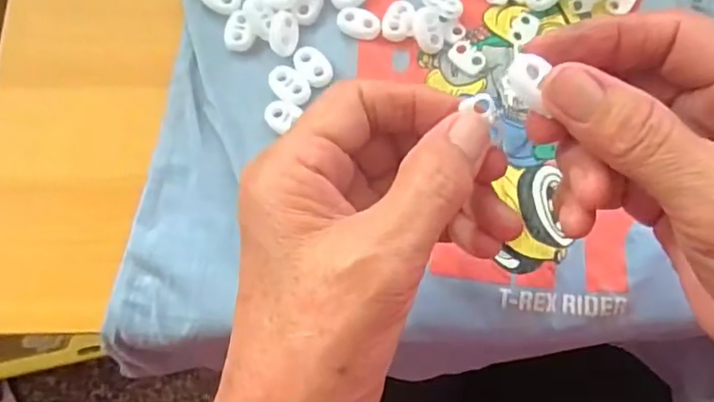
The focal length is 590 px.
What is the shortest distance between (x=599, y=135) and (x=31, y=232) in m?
0.26

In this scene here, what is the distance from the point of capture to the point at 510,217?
20.4 cm

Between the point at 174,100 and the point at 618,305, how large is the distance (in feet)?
0.74

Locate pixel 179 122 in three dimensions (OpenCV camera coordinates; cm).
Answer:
(-8.5, -3.8, 28.8)

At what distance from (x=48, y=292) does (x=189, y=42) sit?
14.3 cm

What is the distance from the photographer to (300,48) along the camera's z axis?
0.29 metres

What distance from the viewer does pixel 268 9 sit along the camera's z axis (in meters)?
0.30

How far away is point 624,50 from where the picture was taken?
7.45 inches

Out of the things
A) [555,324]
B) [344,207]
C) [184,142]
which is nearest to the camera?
[344,207]

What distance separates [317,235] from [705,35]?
0.14 meters

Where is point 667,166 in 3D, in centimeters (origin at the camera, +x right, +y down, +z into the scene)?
(9.1, -1.0, 17.0)

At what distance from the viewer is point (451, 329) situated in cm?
26.1

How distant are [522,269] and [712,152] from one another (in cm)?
11.1

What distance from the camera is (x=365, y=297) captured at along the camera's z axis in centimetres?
16.3

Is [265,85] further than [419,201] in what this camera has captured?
Yes

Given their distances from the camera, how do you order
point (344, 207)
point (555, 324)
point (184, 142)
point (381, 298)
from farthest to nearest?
point (184, 142)
point (555, 324)
point (344, 207)
point (381, 298)

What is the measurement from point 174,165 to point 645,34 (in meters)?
0.21

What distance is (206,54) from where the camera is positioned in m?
0.30

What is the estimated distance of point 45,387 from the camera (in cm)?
77.4

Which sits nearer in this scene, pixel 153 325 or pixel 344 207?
pixel 344 207

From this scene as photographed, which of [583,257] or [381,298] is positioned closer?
[381,298]

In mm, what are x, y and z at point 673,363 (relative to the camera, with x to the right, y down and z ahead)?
(180, 93, 330)

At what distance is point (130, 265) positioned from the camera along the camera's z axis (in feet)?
0.87
